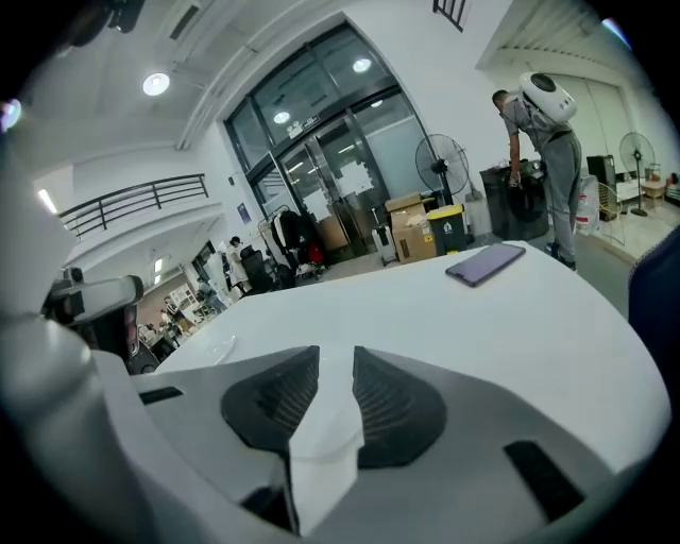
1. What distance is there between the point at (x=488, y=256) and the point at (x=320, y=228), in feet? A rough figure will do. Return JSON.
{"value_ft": 10}
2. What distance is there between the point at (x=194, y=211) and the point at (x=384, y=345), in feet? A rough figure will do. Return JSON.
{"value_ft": 15}
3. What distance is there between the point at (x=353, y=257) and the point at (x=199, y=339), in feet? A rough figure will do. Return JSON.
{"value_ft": 9}
